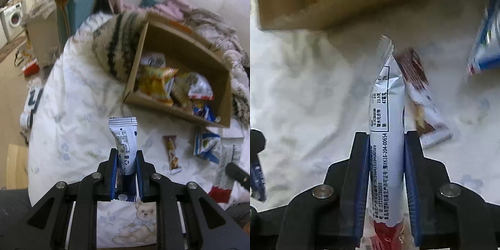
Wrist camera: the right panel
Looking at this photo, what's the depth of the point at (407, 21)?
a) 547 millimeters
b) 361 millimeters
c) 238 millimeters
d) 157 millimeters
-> c)
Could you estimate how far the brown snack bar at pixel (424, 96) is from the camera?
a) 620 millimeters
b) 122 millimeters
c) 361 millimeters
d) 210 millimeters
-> d)
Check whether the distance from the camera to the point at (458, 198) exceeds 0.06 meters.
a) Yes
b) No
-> a)
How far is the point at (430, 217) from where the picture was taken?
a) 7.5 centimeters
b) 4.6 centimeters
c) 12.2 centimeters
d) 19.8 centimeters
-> a)
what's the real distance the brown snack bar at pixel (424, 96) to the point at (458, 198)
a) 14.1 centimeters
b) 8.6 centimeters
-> a)
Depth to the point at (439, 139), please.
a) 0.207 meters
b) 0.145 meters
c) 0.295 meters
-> a)
